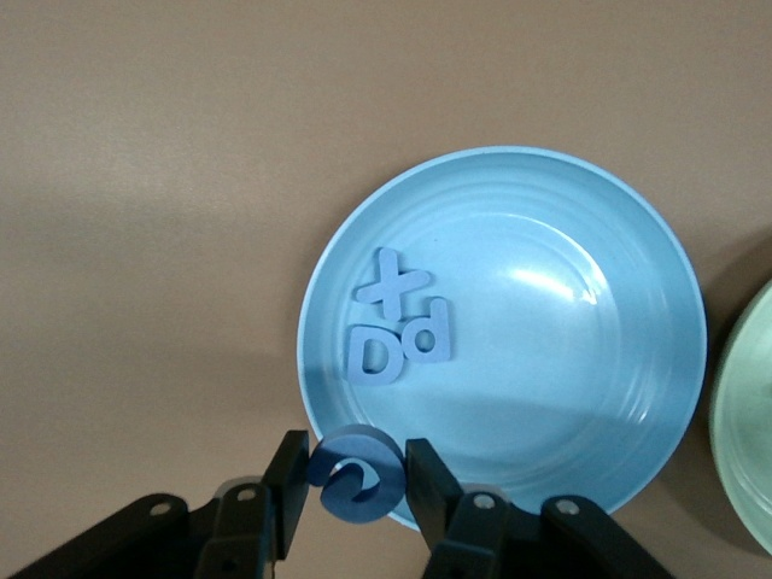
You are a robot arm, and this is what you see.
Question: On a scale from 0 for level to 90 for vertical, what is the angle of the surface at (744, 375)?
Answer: ~26 deg

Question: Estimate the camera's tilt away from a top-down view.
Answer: ~5 deg

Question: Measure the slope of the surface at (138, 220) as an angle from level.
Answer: ~0 deg

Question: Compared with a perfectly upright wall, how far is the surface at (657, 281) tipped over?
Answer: ~48 deg

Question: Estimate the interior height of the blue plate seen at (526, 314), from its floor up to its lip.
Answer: ~2.5 centimeters

